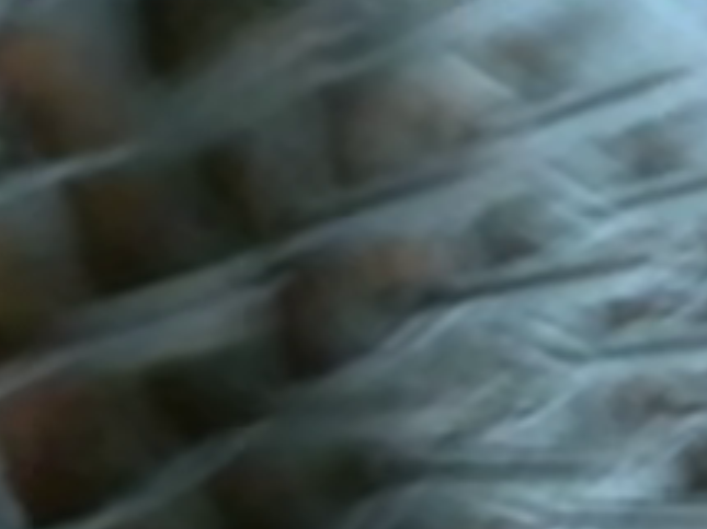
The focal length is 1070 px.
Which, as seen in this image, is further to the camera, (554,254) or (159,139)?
(554,254)

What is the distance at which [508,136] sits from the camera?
331mm

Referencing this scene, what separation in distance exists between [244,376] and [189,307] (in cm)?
2.3

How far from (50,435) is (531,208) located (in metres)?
0.161

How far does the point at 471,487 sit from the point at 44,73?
160mm

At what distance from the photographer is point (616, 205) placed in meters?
0.351

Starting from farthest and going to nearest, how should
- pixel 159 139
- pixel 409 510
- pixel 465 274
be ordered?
1. pixel 465 274
2. pixel 409 510
3. pixel 159 139

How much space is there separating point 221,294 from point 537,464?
0.376ft

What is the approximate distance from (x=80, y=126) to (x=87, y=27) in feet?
0.078

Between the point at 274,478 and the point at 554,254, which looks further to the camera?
the point at 554,254

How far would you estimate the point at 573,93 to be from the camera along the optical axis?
33.8cm

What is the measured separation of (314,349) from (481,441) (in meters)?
0.061

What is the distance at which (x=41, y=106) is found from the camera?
0.263 metres

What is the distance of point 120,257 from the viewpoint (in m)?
0.266

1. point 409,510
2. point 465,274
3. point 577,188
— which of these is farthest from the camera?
point 577,188

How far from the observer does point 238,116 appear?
0.290 metres

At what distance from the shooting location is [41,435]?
24.8cm

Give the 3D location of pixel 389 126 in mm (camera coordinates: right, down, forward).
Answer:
(11, -39, 312)

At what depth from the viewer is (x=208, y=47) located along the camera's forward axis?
0.288 meters

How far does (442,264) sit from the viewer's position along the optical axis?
1.037 ft

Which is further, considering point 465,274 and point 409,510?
point 465,274

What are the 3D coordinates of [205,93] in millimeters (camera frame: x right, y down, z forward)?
(-37, -43, 286)

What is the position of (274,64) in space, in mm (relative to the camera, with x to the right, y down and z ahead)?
(-20, -53, 298)
